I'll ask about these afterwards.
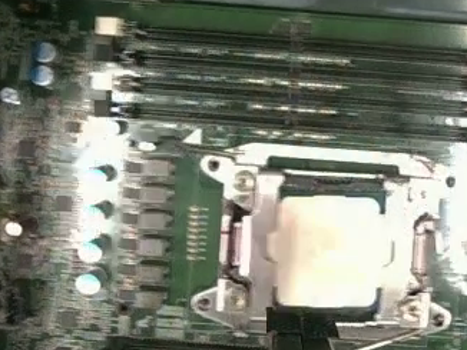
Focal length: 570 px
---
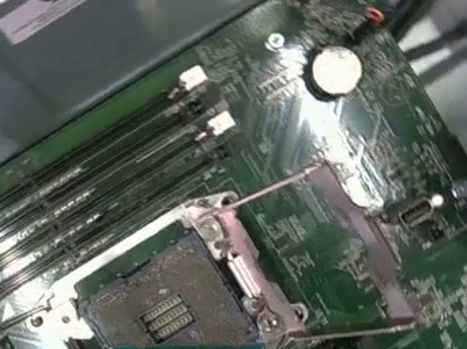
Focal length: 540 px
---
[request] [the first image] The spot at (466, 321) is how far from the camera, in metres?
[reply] 0.232 meters.
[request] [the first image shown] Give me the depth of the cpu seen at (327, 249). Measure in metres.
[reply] 0.222 meters.
